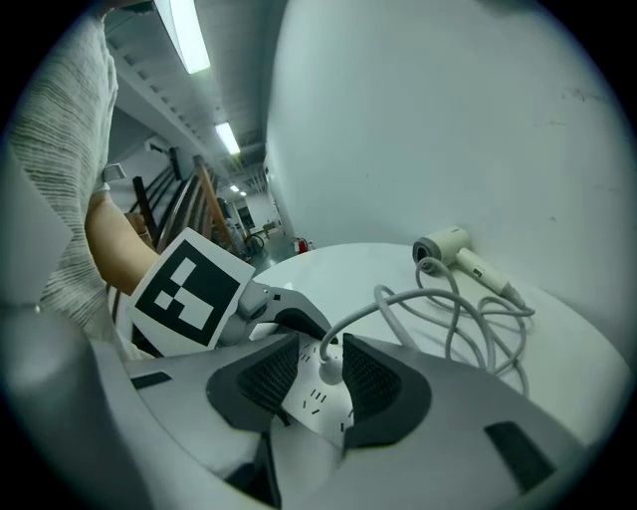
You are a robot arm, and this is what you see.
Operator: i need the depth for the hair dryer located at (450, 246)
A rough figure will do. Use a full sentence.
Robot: Along the camera's viewing axis, the hair dryer located at (450, 246) is 237 mm out.
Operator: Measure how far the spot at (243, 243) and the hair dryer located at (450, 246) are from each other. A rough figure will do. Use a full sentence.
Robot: Measured point to point, the spot at (243, 243) and the hair dryer located at (450, 246) are 3421 mm apart.
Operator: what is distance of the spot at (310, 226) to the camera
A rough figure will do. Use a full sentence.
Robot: From where the picture was taken, the spot at (310, 226) is about 1472 mm away.
